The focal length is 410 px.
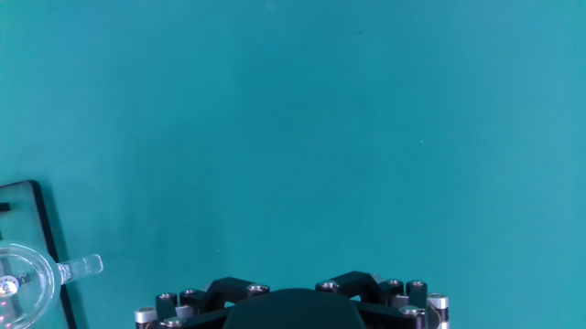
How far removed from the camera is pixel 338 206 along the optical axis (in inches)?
17.54

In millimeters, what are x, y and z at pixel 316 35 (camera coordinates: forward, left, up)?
(442, -21, 145)

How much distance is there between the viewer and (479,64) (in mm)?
446

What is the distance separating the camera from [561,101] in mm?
449

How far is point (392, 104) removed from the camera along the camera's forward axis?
0.45 m

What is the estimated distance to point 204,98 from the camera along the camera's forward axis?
0.44 m

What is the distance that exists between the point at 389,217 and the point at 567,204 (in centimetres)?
19.4

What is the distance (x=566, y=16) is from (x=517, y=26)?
5.7 centimetres

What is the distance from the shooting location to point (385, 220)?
17.58 inches

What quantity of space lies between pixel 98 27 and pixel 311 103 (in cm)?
23.9

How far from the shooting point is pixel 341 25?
442 millimetres

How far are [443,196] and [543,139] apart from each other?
4.91 inches

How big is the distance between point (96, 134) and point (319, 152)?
0.24m

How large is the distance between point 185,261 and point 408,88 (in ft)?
1.00

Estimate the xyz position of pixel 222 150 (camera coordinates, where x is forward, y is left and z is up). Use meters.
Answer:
(0.443, 0.080, 0.022)

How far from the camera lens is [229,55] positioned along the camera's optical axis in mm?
441

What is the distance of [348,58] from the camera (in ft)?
1.45

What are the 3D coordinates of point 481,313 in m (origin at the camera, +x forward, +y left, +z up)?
(0.450, -0.200, -0.156)
